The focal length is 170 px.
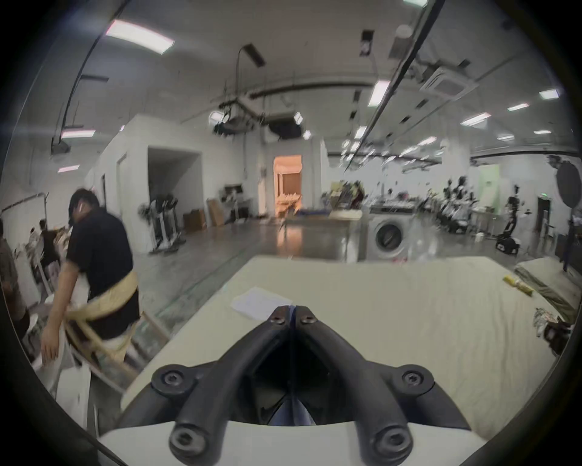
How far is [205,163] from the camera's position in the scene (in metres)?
4.669

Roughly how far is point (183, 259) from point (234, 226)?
2.619 metres

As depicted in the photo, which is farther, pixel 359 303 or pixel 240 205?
pixel 240 205

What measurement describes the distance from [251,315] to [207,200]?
16.846 feet

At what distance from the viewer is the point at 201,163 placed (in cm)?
452.5

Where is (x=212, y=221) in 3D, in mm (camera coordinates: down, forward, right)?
(-386, 5106, -2502)

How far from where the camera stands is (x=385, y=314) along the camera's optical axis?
1.854ft

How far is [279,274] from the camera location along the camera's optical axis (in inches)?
37.22

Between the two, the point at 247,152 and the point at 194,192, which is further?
the point at 247,152

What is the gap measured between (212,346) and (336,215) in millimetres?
1707

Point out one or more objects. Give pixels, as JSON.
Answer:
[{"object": "person", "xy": [98, 259]}]

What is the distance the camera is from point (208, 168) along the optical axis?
4.806 metres

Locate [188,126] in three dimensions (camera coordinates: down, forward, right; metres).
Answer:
(-3.096, 3.788, -2.980)

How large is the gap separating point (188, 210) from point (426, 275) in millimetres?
5984

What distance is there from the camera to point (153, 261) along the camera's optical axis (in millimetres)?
2510

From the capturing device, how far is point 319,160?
21.008 ft

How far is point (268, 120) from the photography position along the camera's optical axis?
495.9cm

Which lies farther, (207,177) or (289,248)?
(207,177)
